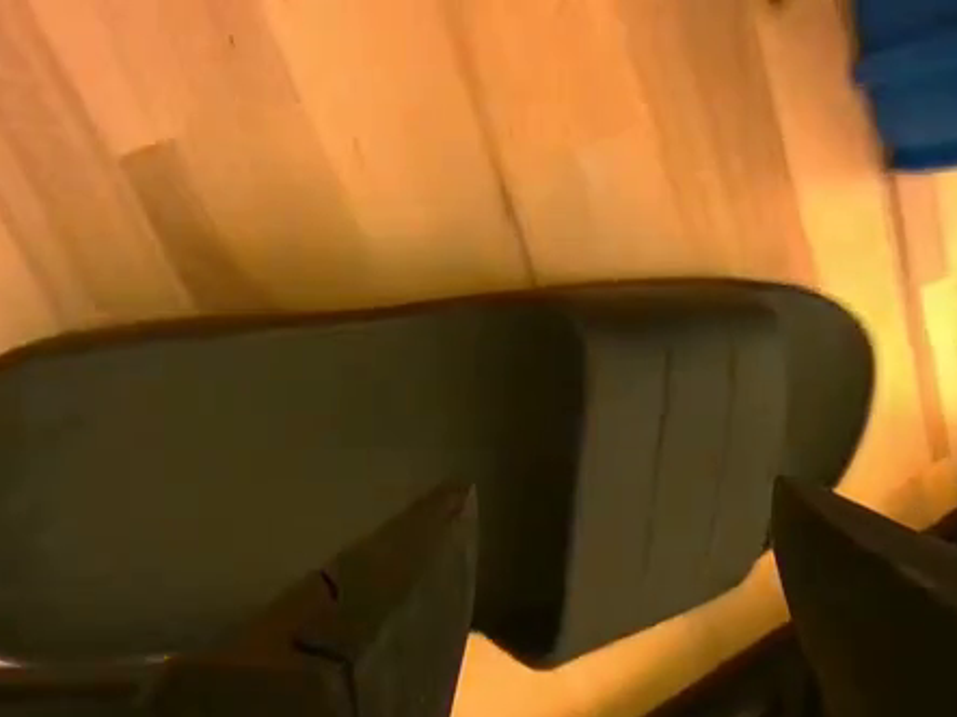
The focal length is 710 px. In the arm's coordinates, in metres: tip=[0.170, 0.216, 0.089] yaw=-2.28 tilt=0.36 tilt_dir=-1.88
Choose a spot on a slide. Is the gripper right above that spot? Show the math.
Slide: at (428, 467)
Going straight down, the gripper lands at: (517, 394)
Gap right in the image ≈ -0.022 m
Gap up in the image ≈ -0.019 m
Image right, in the arm's axes = (cos(yaw), sin(yaw)) = (cos(-2.28), sin(-2.28)) = (-0.651, -0.759)
Image up, in the arm's axes = (-sin(yaw), cos(yaw)) = (0.759, -0.651)
Move = gap right × image right + gap up × image up = -0.022 × (-0.651, -0.759) + (-0.019) × (0.759, -0.651) = (0.000, 0.029) m
Target = tip + move = (0.170, 0.216) + (0.000, 0.029) = (0.170, 0.245) m
Distance to move = √(0.000² + 0.029²) = 0.029 m
Lined up (within 0.02 m)? 0.029 ≥ 0.02, so no
